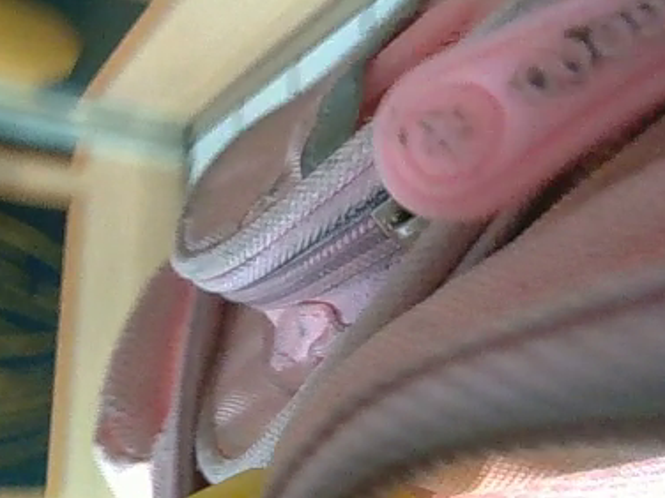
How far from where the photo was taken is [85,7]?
0.57 meters

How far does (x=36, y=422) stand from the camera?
0.68 meters

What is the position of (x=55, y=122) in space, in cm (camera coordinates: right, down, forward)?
(-30.0, -13.7, 73.5)

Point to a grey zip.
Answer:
(299,233)

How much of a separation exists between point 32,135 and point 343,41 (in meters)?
0.38

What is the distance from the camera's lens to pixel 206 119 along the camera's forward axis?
737mm

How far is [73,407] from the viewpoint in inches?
27.67

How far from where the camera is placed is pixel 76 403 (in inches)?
27.79

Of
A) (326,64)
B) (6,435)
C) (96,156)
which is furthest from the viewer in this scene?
(96,156)

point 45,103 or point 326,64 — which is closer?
point 326,64

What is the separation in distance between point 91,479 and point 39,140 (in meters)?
0.36

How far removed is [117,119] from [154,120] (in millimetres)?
42

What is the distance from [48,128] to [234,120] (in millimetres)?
217

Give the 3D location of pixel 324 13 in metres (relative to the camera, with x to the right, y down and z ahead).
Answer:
(-0.007, -0.190, 0.565)

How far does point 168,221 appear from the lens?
80.6 centimetres

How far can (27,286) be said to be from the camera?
0.70m

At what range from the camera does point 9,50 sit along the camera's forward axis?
2.094 feet

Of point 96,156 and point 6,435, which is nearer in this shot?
point 6,435

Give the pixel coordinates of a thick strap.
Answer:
(538, 352)
